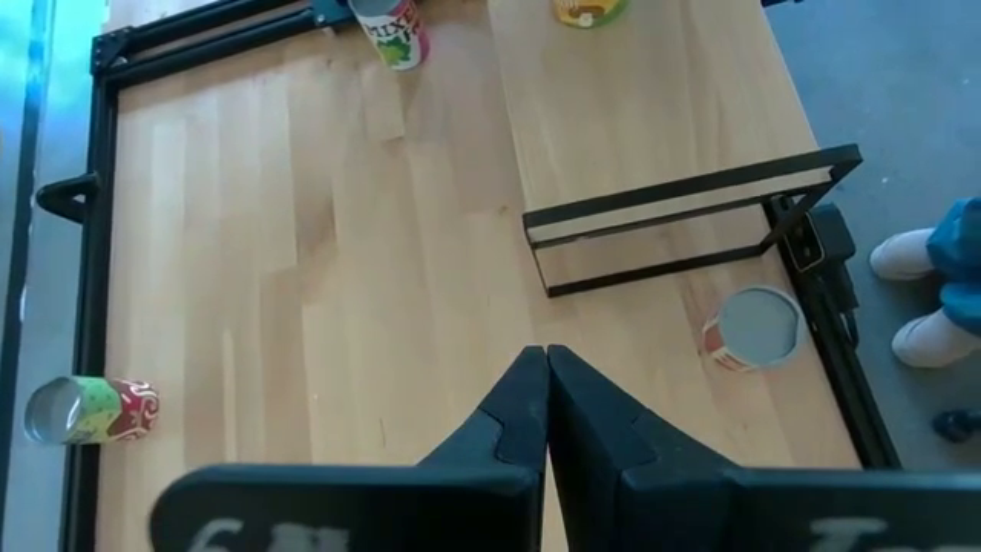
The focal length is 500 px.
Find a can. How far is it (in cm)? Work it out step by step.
Position in the image: (86, 411)
Edge pixels: (91, 377), (91, 442)
Span in the image = 442 - 377 = 65 px
Physical span ≈ 6.0 cm
Distance from the camera = focal length * physical span / span in the image = 500 * 6.0 / 65 = 46.2 cm
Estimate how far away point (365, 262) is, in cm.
52.7
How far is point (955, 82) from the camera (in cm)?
126.5
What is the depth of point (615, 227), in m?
0.323
